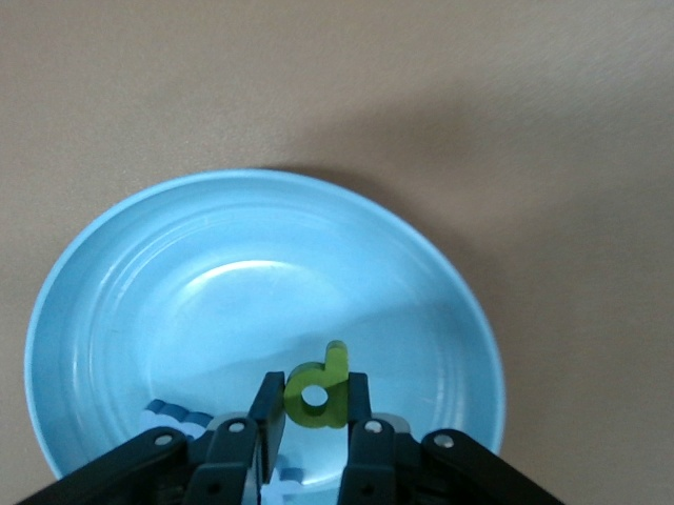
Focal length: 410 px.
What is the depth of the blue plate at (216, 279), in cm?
16.2
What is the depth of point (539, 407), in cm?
18.9
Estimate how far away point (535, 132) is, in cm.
16.2
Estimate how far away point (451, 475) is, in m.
0.100
